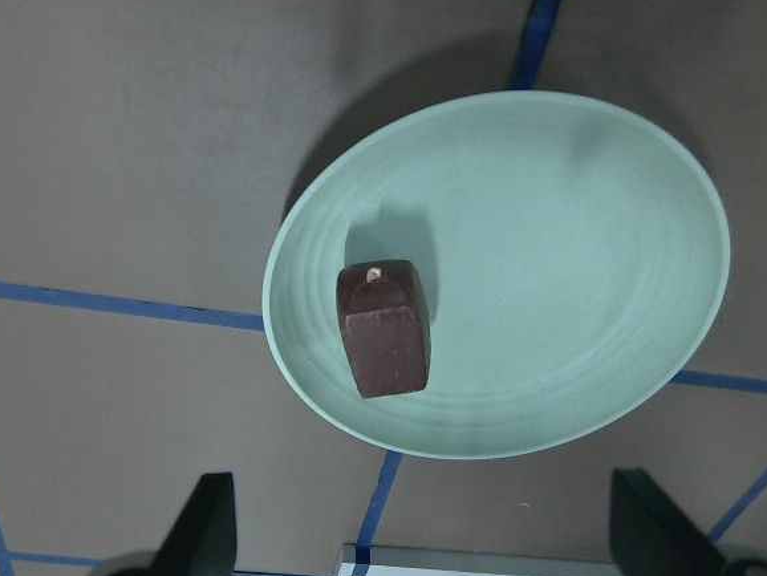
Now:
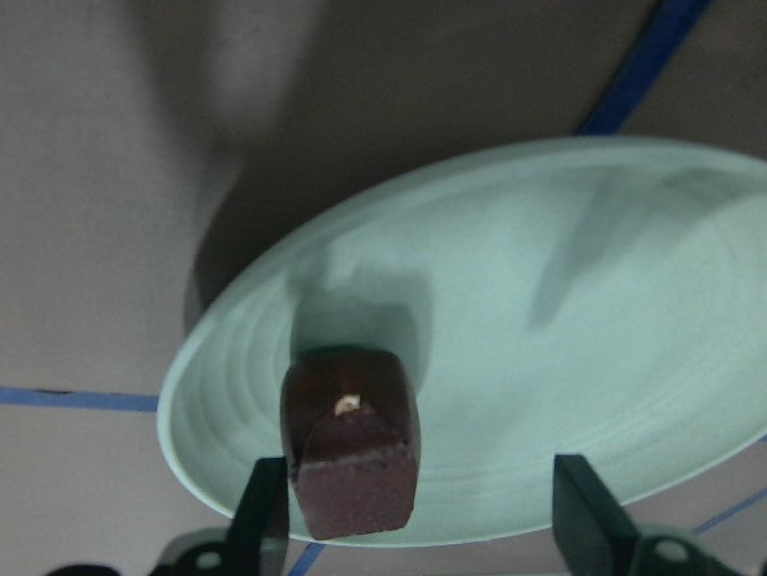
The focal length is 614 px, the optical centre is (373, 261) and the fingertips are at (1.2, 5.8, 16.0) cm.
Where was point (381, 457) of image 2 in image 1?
[397, 310]
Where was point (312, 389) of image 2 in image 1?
[355, 274]
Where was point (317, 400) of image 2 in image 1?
[357, 277]
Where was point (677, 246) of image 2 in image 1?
[593, 184]
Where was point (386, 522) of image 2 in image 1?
[407, 376]
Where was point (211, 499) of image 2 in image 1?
[298, 387]
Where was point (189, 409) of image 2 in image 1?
[281, 302]
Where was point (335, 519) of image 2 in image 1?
[372, 370]
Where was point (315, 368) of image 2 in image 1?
[357, 266]
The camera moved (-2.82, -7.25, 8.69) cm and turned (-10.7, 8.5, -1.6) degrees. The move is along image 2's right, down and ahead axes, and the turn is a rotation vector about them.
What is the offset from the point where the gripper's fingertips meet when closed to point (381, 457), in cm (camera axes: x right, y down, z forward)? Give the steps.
In image 1: (397, 310)
Lens distortion: small
Without the rotation = (397, 310) rotated by (10.7, -8.5, 1.6) degrees = (306, 194)
Disparity in y = 194 − 457 = -263 px
Pixels from centre = 194 − 261 = -67 px
Depth = (focal length × move down − pixels from centre × move ahead) ÷ disparity = (614 × (-7.25) − (-67) × 8.69) ÷ (-263) = (-4451.5 − (-582.23)) ÷ (-263) = -3869.27 ÷ (-263) = 14.7 cm
Right of the camera = (x − centre x) × depth ÷ focal length = (381 − 373) × 14.7 ÷ 614 = 0.2 cm
Down from the camera = (y − centre y) × depth ÷ focal length = (457 − 261) × 14.7 ÷ 614 = 4.7 cm
From the fingertips = (right, down, depth) − fingertips = (0.2, 4.7, 14.7) − (1.2, 5.8, 16.0) = (-1.0, -1.1, -1.3) cm
Is that point where the fingertips would close? maybe
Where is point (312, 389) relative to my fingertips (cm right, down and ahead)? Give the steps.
In image 1: (355, 274)
Lens distortion: small
Without the rotation = (355, 274) rotated by (10.7, -8.5, 1.6) degrees = (263, 156)
Disparity in y = 156 − 389 = -233 px
Pixels from centre = 156 − 261 = -105 px
Depth = (focal length × move down − pixels from centre × move ahead) ÷ disparity = (614 × (-7.25) − (-105) × 8.69) ÷ (-233) = (-4451.5 − (-912.45)) ÷ (-233) = -3539.05 ÷ (-233) = 15.2 cm
Right of the camera = (x − centre x) × depth ÷ focal length = (312 − 373) × 15.2 ÷ 614 = -1.5 cm
Down from the camera = (y − centre y) × depth ÷ focal length = (389 − 261) × 15.2 ÷ 614 = 3.2 cm
From the fingertips = (right, down, depth) − fingertips = (-1.5, 3.2, 15.2) − (1.2, 5.8, 16.0) = (-2.7, -2.6, -0.8) cm
Is that point where the fingertips would close? no
